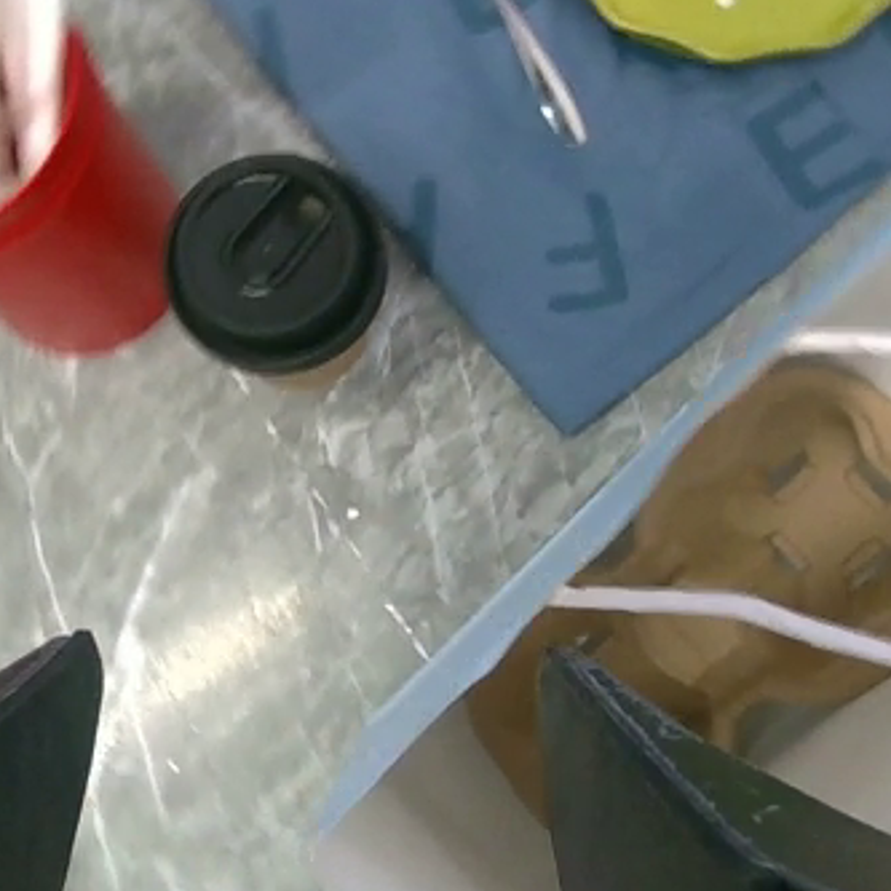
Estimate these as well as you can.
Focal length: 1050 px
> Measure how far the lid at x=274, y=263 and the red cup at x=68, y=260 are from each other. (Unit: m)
0.082 m
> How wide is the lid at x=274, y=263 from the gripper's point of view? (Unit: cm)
8.2 cm
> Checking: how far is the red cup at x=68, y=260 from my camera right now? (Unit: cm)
40.9 cm
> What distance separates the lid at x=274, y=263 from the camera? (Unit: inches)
15.8 in
